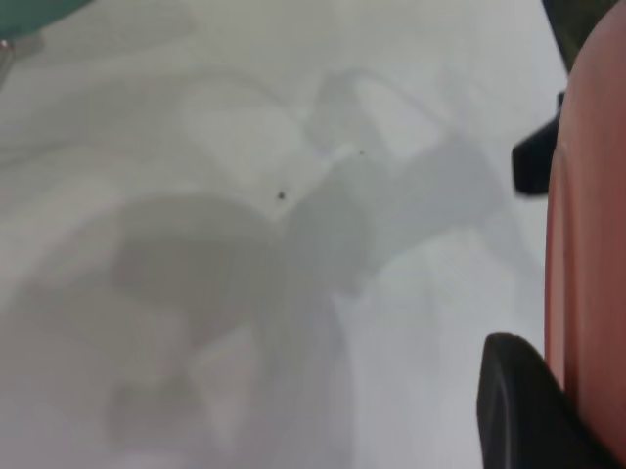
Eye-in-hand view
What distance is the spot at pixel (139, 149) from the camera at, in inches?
It's roughly 10.9 inches from the lens.
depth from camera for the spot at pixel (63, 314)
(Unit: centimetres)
I'd estimate 23.8 centimetres.
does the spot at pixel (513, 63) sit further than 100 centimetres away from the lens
Nope.
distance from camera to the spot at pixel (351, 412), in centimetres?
I'd estimate 32.9 centimetres.
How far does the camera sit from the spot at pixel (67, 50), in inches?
10.4 inches or so.
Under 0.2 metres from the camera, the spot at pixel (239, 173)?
Nope.
